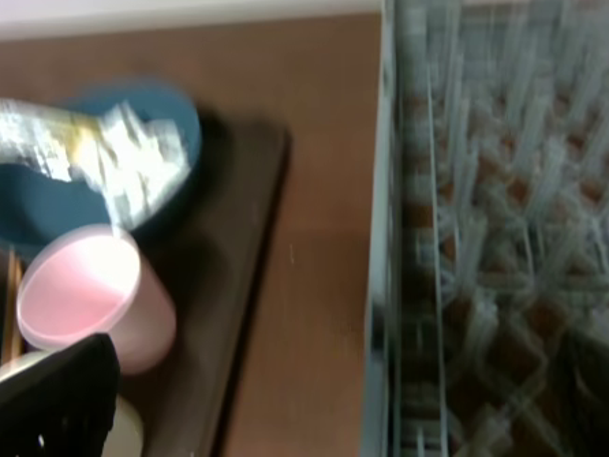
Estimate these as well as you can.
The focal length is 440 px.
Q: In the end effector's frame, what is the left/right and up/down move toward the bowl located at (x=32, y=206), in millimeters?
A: 275 left, 96 down
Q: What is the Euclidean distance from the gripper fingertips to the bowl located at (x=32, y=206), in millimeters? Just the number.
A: 417
